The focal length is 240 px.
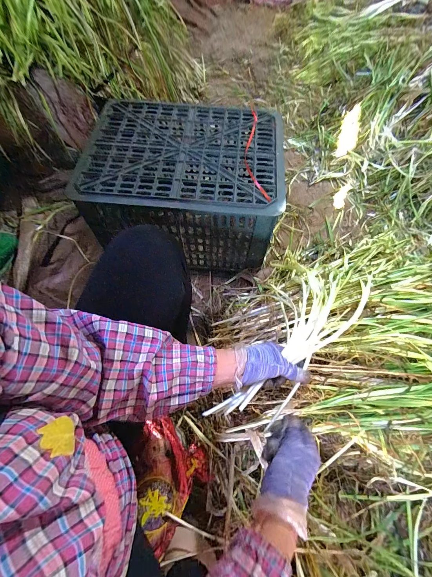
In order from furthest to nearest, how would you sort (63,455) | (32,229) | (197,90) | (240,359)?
(197,90) → (32,229) → (240,359) → (63,455)

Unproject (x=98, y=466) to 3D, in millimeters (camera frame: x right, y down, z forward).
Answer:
(-140, 211, 287)

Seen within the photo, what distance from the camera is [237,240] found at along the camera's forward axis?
63.2 cm

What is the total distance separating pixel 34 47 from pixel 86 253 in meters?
0.511

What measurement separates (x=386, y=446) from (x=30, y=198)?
50.36 inches

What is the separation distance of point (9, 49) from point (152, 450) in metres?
0.935

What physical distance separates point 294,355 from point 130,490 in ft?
1.018

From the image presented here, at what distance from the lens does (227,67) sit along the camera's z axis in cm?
142.5

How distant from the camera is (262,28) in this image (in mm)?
1639

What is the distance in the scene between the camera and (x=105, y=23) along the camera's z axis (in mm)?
632

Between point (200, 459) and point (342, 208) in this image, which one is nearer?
point (200, 459)

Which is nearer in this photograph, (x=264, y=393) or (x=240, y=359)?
(x=240, y=359)

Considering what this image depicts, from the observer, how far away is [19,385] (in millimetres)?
213

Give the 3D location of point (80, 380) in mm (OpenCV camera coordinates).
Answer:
(-150, 101, 265)

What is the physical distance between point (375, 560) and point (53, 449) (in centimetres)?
67.5

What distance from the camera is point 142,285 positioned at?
32.93 inches

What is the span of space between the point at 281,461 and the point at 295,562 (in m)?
0.290

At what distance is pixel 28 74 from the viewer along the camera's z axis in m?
0.603

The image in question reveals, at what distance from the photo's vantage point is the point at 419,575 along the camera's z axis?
478 mm

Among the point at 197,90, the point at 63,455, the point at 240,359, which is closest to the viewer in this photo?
the point at 63,455

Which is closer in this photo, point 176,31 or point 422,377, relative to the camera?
point 422,377

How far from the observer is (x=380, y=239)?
0.826m

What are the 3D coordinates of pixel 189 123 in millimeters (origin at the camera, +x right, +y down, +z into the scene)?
(-72, -445, 648)
